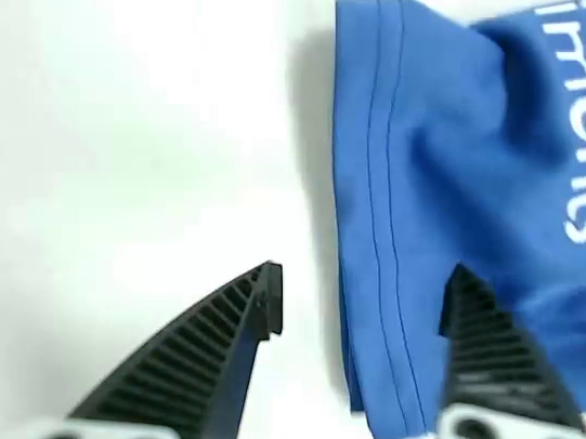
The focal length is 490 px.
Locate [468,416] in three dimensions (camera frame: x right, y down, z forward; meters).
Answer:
(0.028, 0.031, 0.078)

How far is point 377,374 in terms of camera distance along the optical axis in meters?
0.171

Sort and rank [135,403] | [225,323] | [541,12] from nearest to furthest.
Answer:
[135,403], [225,323], [541,12]

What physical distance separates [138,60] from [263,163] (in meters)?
0.056

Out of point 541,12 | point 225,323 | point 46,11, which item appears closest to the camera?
point 225,323

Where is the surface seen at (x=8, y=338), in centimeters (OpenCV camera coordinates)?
(-11.4, 4.8, 20.1)

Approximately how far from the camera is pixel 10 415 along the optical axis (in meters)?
0.210

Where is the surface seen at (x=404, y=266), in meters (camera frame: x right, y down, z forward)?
(0.037, 0.016, 0.162)

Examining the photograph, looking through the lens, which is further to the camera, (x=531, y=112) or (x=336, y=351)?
(x=336, y=351)

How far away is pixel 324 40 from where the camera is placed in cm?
16.0

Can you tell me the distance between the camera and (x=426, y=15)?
0.137m

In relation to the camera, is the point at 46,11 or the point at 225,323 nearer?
the point at 225,323

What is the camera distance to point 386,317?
166 millimetres

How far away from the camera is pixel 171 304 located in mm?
189

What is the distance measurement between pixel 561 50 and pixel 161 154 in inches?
5.15

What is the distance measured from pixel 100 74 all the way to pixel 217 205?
61mm

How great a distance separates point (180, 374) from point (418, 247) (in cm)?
9.5

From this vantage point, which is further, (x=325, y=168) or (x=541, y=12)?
(x=325, y=168)

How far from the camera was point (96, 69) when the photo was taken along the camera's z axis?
17.1 centimetres

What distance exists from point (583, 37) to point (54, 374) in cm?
22.2

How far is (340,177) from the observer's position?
0.507 ft

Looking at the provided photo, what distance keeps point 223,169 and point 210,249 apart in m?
0.030

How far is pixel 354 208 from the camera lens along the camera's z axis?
0.157m
